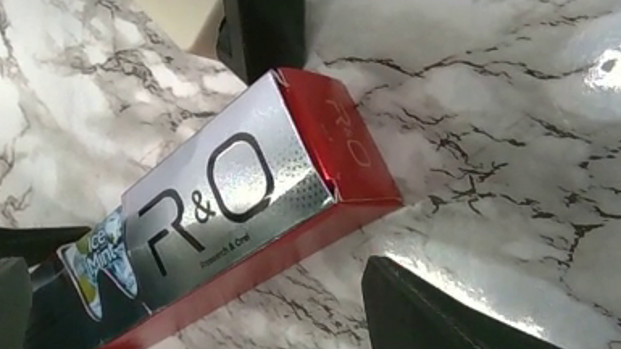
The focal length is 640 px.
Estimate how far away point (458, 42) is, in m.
0.193
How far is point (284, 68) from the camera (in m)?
0.189
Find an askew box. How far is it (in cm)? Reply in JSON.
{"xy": [284, 173], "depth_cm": 18.5}
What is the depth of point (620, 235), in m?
0.166
